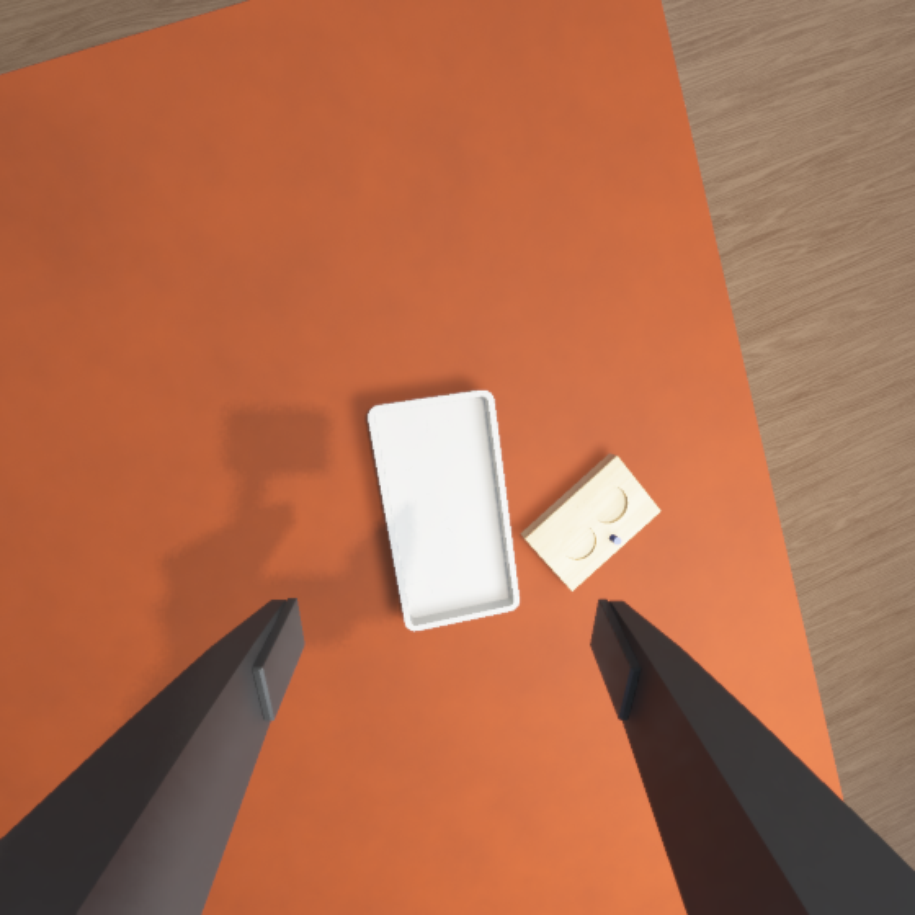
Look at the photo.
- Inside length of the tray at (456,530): 16.1 cm
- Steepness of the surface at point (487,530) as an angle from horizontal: 0°
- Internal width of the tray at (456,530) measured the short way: 8.0 cm
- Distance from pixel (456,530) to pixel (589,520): 10.3 cm
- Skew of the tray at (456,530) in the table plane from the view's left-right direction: 82°
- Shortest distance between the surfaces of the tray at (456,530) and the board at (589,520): 1.1 cm
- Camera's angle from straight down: 12°
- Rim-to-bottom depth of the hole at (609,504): 0.4 cm
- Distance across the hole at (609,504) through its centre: 3.0 cm
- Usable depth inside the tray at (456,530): 1.1 cm
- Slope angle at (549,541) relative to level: 0°
